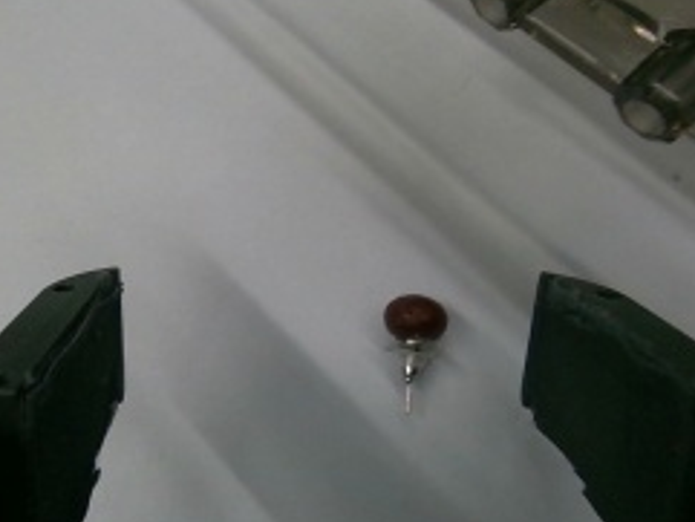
Please determine whether pixel (62, 405) is closer to the camera than pixel (410, 390).
1. No 2. Yes
2
What distance is pixel (425, 41) from the camera at?
1. 142 millimetres 2. 303 millimetres
1
Is pixel (382, 511) or pixel (364, 183) the nearer one?
1. pixel (364, 183) 2. pixel (382, 511)
2
Please report the distance between the lens and pixel (53, 200).
1. 30 millimetres 2. 63 millimetres 3. 134 millimetres
3
Judging from the image, how far is pixel (410, 390) from pixel (62, 405)?
1. 34 millimetres 2. 67 millimetres
2
Please estimate how far pixel (53, 200) lies from pixel (364, 183).
1. 134 millimetres 2. 69 millimetres
2
Give the depth of pixel (684, 497) relative to the camera.
1. 70 millimetres 2. 153 millimetres 3. 334 millimetres
1
